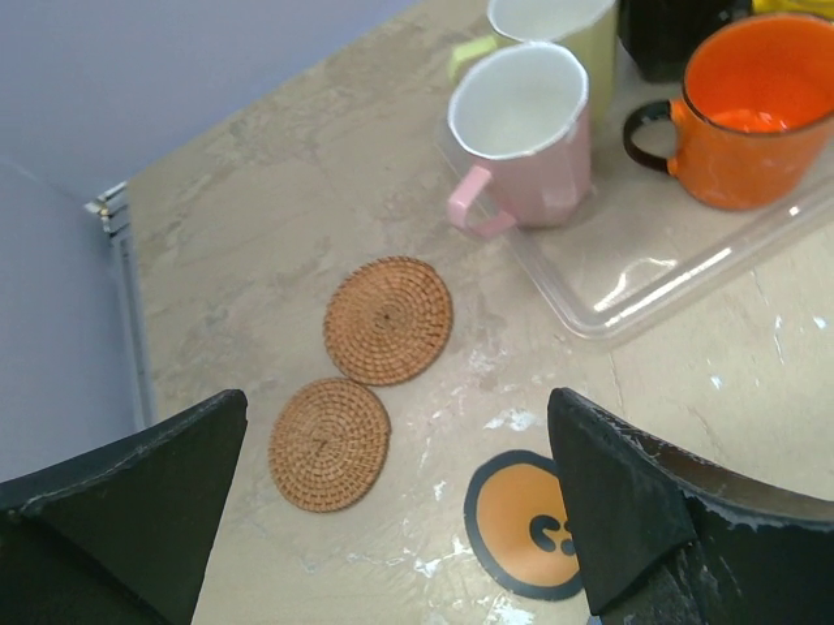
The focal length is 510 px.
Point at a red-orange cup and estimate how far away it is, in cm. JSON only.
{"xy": [751, 117], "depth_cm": 35.5}
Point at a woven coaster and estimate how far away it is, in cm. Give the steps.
Pixel: (388, 313)
Edge pixels: (340, 370), (437, 273)
Span in the image = sqrt((437 - 340)**2 + (370 - 273)**2) = 137 px
Real span ~ 10.8 cm
Depth = focal length * real span / span in the image = 510 * 10.8 / 137 = 40.2 cm
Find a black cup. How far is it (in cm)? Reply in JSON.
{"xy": [661, 31], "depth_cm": 36.0}
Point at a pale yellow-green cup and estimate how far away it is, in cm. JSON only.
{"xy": [577, 25], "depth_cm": 33.1}
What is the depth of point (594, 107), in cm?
37.1
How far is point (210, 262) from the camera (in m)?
0.493
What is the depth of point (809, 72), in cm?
30.0
